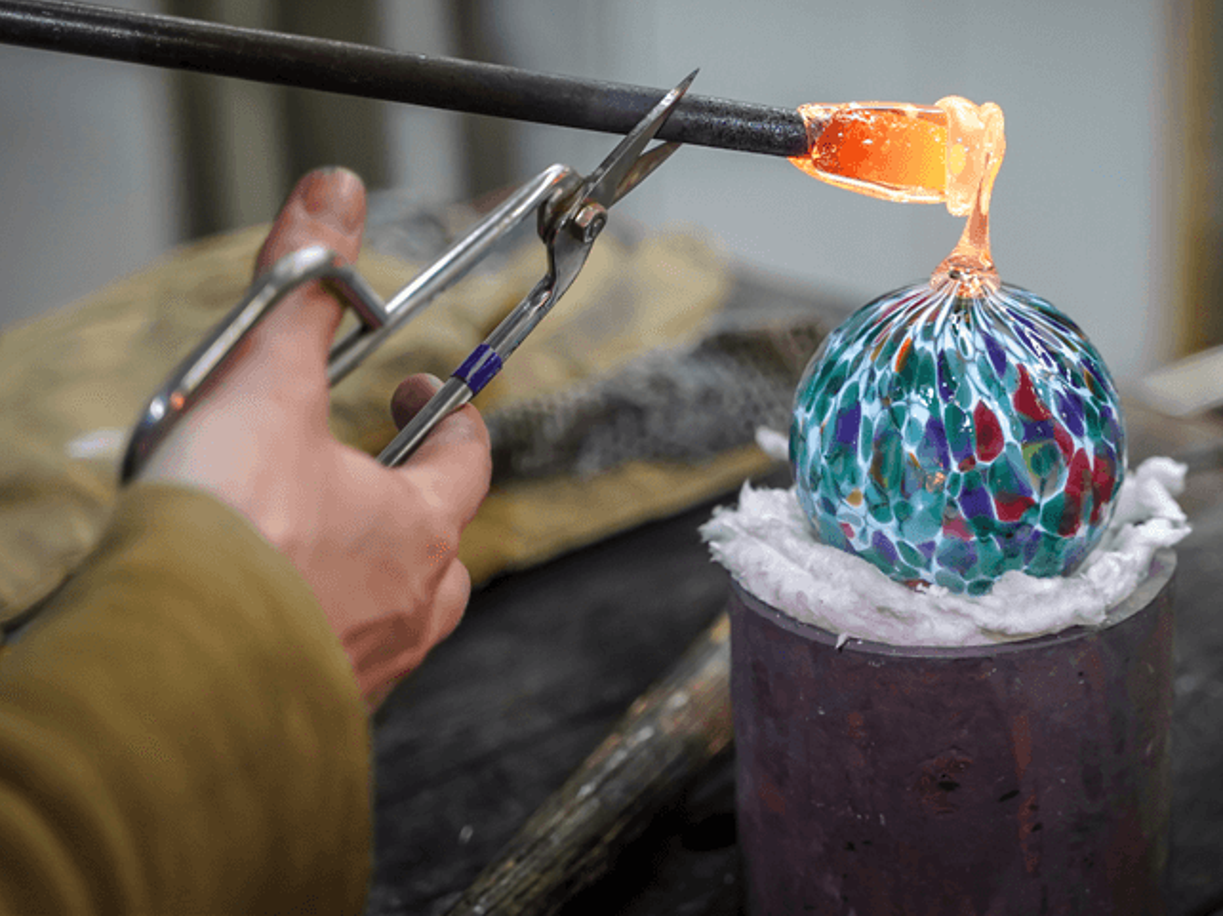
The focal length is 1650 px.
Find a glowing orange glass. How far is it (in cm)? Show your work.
Location: (919, 168)
Edge pixels: (802, 105), (1001, 278)
Span in pixels = √((1001 − 802)² + (278 − 105)²) = 264 px
Real span ≈ 7.2 cm
Distance = focal length × real span / span in pixels = 1650 × 7.2 / 264 = 45.0 cm
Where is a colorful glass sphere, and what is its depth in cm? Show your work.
Location: (959, 437)
Edge pixels: (791, 421), (1122, 456)
Span in pixels = √((1122 − 791)² + (456 − 421)²) = 333 px
Real span ≈ 8.9 cm
Distance = focal length × real span / span in pixels = 1650 × 8.9 / 333 = 44.1 cm
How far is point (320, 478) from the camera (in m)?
0.36
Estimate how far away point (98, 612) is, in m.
0.33
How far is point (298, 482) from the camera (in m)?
0.36
